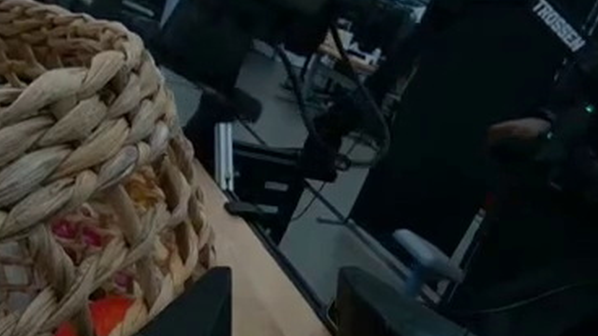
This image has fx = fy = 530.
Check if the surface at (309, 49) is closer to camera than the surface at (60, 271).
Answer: no
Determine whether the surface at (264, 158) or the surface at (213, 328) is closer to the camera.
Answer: the surface at (213, 328)
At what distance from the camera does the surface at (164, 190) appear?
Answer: 6.4 inches
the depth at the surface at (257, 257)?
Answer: 23.8 inches
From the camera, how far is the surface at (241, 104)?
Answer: 20.4 inches
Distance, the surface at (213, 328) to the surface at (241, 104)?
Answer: 17.9 inches
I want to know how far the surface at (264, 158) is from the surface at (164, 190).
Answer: 27.9 inches
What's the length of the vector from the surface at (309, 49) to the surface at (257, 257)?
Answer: 9.7 inches
